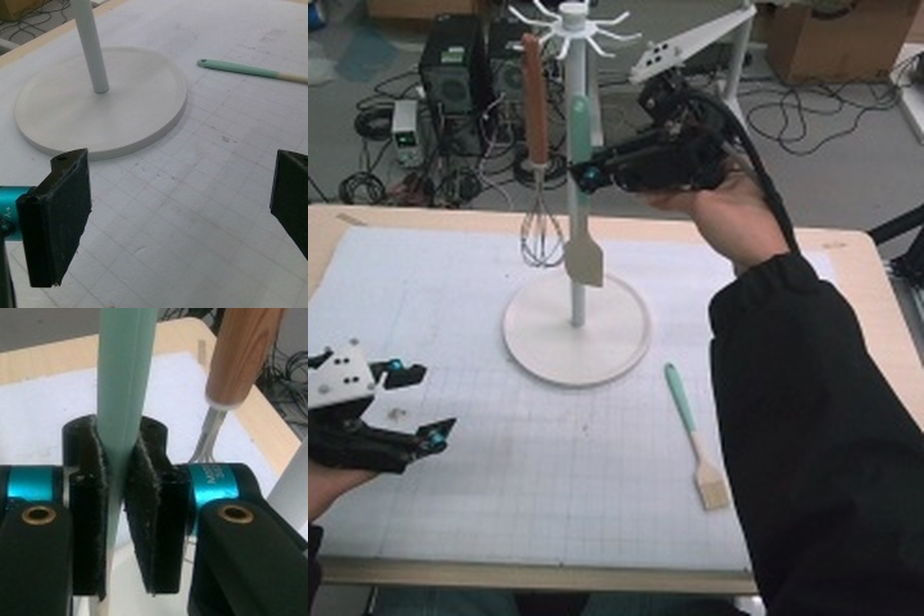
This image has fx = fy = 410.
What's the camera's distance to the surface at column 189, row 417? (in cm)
57.3 cm.

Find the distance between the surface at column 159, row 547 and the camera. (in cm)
Estimated at 8.5 cm.

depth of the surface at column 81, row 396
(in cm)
Somewhere near 57.4 cm.

